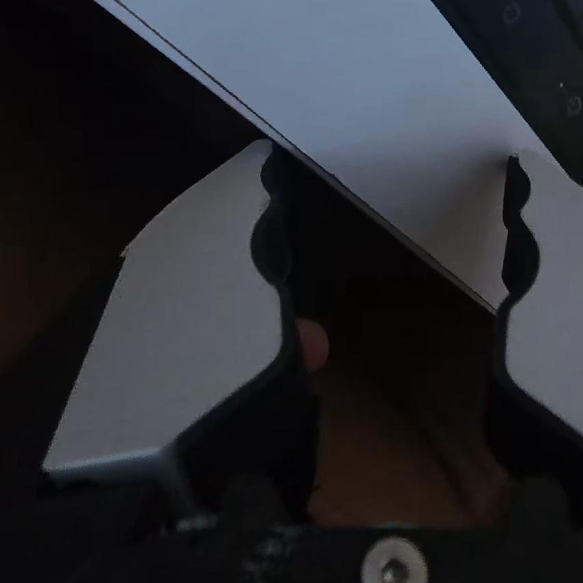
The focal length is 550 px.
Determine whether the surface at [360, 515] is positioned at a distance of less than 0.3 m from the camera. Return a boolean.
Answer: True
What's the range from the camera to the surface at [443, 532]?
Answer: Approximately 0.055 m.
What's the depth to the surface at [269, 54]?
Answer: Approximately 0.106 m.
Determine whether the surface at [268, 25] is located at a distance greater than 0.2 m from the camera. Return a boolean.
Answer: False
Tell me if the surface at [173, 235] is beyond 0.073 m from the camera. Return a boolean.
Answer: True
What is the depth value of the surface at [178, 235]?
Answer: Approximately 0.099 m.
